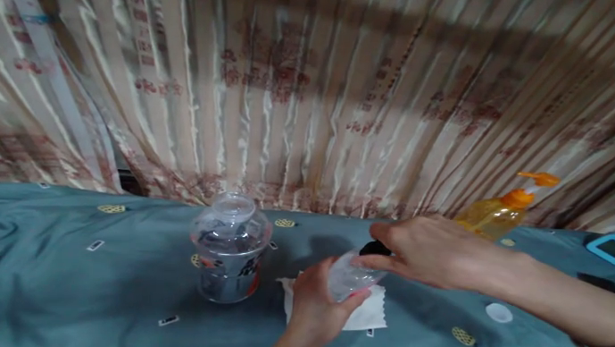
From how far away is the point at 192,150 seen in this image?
927mm

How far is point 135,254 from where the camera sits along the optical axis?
42.6 centimetres

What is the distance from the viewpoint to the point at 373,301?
0.414m

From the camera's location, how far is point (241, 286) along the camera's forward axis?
1.131ft

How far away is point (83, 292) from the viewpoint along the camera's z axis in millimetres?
349

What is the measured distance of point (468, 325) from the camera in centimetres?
40.8

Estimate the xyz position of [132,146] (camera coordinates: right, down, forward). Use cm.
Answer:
(-56.5, -10.7, 97.8)

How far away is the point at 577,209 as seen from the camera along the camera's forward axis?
46.09 inches

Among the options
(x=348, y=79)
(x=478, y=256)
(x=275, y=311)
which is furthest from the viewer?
(x=348, y=79)

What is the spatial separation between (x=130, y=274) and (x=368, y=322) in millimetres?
368

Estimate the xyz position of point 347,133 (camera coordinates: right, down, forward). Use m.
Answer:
(0.123, -0.155, 0.916)

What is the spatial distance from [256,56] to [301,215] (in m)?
0.526

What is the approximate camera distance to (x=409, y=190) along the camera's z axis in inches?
39.68

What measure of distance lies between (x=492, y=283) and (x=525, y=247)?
2.141ft

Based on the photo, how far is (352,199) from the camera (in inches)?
39.80

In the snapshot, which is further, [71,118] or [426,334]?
[71,118]

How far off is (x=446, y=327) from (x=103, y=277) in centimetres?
53.1

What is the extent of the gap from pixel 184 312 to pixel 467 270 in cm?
36.2

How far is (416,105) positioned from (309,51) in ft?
1.143

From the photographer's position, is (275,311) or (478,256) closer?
(478,256)

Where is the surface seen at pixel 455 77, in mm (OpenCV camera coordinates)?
(396, -327, 845)

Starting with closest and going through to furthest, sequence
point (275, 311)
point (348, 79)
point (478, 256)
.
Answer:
point (478, 256) → point (275, 311) → point (348, 79)

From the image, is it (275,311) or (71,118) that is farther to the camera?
(71,118)
